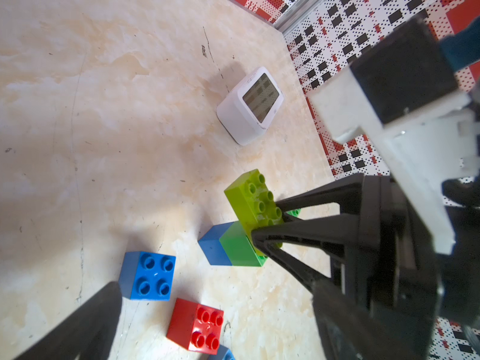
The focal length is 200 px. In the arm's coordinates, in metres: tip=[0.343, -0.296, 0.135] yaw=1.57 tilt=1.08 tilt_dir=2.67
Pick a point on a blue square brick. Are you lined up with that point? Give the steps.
Blue square brick: pixel (148, 276)
Where the gripper would land if it went straight down: (148, 287)
Offset right in the picture ≈ 0.000 m
Offset up in the picture ≈ 0.007 m
Picture right, in the arm's axes = (cos(yaw), sin(yaw)) = (cos(1.57), sin(1.57)) = (0.001, 1.000)
Picture up, in the arm's axes = (-sin(yaw), cos(yaw)) = (-1.000, 0.001)
Move = offset right × picture right + offset up × picture up = 0.000 × (0.001, 1.000) + 0.007 × (-1.000, 0.001) = (-0.007, 0.000) m
Goal = tip + move = (0.343, -0.296) + (-0.007, 0.000) = (0.336, -0.296) m
Length of the move = √((-0.007)² + 0.000²) = 0.007 m
Lined up (within 0.02 m)? 0.007 < 0.02, so yes
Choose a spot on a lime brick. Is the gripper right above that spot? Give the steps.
Lime brick: pixel (251, 199)
Where the gripper would land if it went straight down: (148, 287)
Offset right in the picture ≈ 0.053 m
Offset up in the picture ≈ 0.059 m
Picture right, in the arm's axes = (cos(yaw), sin(yaw)) = (cos(1.57), sin(1.57)) = (0.001, 1.000)
Picture up, in the arm's axes = (-sin(yaw), cos(yaw)) = (-1.000, 0.001)
Move = offset right × picture right + offset up × picture up = 0.053 × (0.001, 1.000) + 0.059 × (-1.000, 0.001) = (-0.059, 0.053) m
Goal = tip + move = (0.343, -0.296) + (-0.059, 0.053) = (0.284, -0.243) m
Length of the move = √((-0.059)² + 0.053²) = 0.079 m
Lined up (within 0.02 m)? 0.079 ≥ 0.02, so no
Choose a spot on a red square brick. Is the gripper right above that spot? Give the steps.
Red square brick: pixel (195, 324)
Where the gripper would land if it went straight down: (148, 287)
Offset right in the picture ≈ 0.047 m
Offset up in the picture ≈ -0.028 m
Picture right, in the arm's axes = (cos(yaw), sin(yaw)) = (cos(1.57), sin(1.57)) = (0.001, 1.000)
Picture up, in the arm's axes = (-sin(yaw), cos(yaw)) = (-1.000, 0.001)
Move = offset right × picture right + offset up × picture up = 0.047 × (0.001, 1.000) + (-0.028) × (-1.000, 0.001) = (0.028, 0.047) m
Goal = tip + move = (0.343, -0.296) + (0.028, 0.047) = (0.371, -0.249) m
Length of the move = √(0.028² + 0.047²) = 0.055 m
Lined up (within 0.02 m)? 0.055 ≥ 0.02, so no
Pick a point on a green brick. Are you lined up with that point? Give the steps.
Green brick: pixel (238, 250)
Where the gripper would land if it went straight down: (148, 287)
Offset right in the picture ≈ 0.080 m
Offset up in the picture ≈ 0.028 m
Picture right, in the arm's axes = (cos(yaw), sin(yaw)) = (cos(1.57), sin(1.57)) = (0.001, 1.000)
Picture up, in the arm's axes = (-sin(yaw), cos(yaw)) = (-1.000, 0.001)
Move = offset right × picture right + offset up × picture up = 0.080 × (0.001, 1.000) + 0.028 × (-1.000, 0.001) = (-0.028, 0.080) m
Goal = tip + move = (0.343, -0.296) + (-0.028, 0.080) = (0.315, -0.216) m
Length of the move = √((-0.028)² + 0.080²) = 0.085 m
Lined up (within 0.02 m)? 0.085 ≥ 0.02, so no
